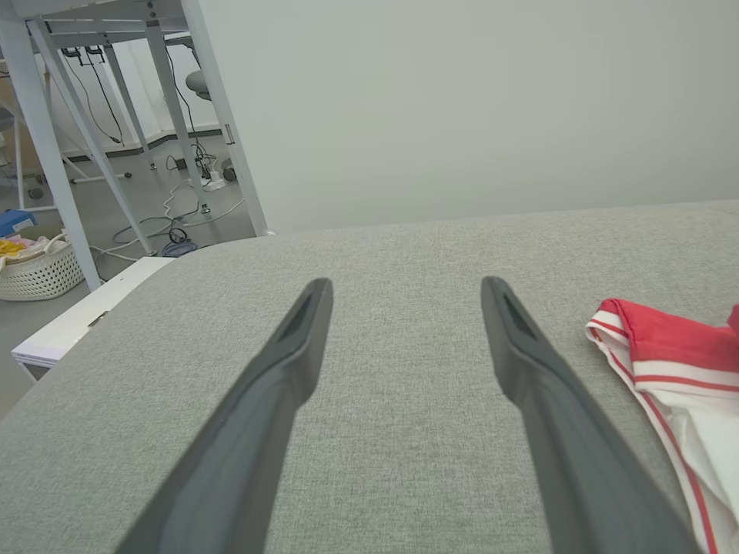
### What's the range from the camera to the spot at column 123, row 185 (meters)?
Close to 2.311 metres.

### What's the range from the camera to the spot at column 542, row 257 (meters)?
Close to 0.349 metres.

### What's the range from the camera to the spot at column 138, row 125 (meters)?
Close to 2.426 metres.

